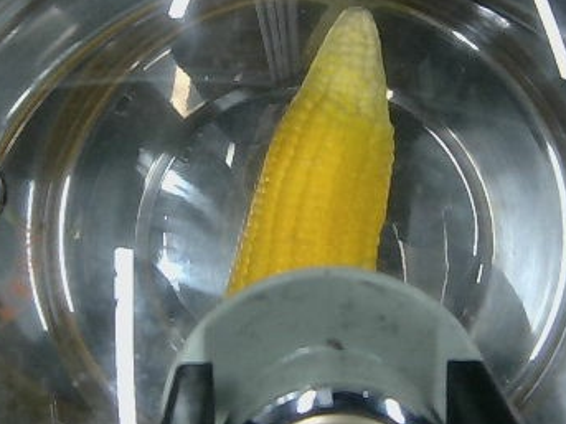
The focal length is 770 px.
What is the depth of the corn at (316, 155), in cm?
25.0
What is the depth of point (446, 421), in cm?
15.0
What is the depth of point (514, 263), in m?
0.286
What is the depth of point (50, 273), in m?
0.244
